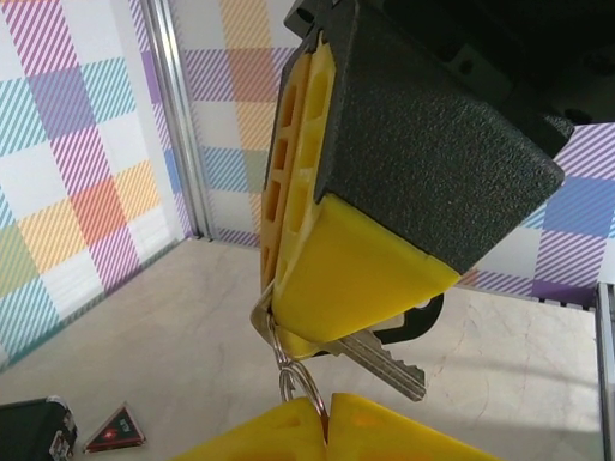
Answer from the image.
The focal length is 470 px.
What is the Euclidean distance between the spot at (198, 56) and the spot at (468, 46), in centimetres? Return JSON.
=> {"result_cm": 82.2}
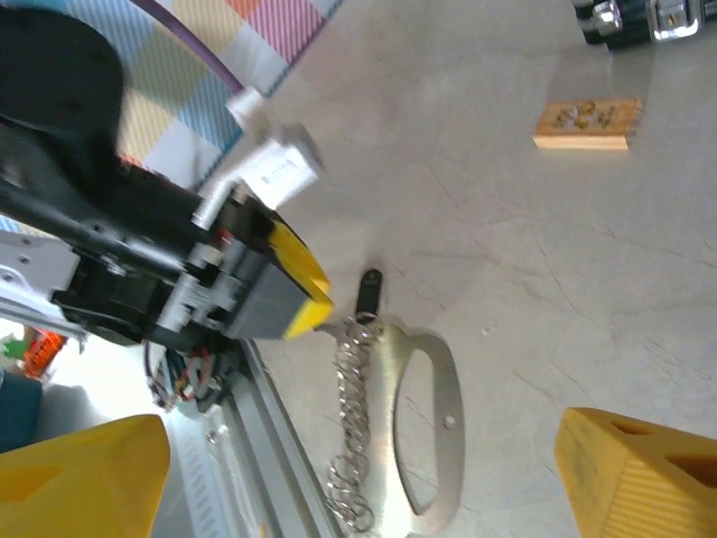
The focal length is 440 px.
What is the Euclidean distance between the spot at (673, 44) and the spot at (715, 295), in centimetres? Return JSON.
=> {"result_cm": 17.3}
